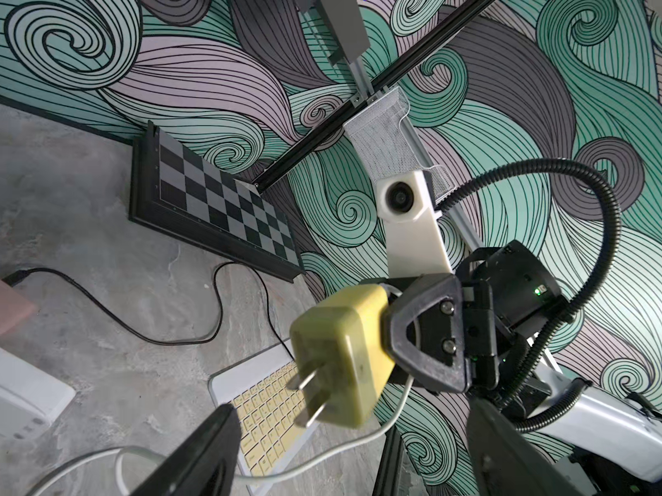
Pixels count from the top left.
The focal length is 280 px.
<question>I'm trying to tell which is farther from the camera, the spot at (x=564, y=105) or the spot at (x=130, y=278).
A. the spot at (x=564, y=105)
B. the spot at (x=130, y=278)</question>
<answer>A. the spot at (x=564, y=105)</answer>
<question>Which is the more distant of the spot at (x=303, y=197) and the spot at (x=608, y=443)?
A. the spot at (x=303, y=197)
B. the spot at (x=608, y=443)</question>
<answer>A. the spot at (x=303, y=197)</answer>
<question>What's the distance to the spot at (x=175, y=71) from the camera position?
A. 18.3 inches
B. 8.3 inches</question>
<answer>A. 18.3 inches</answer>
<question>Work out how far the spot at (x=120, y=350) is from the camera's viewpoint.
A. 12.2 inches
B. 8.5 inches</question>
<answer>A. 12.2 inches</answer>
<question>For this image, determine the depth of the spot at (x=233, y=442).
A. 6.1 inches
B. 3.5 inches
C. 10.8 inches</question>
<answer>B. 3.5 inches</answer>
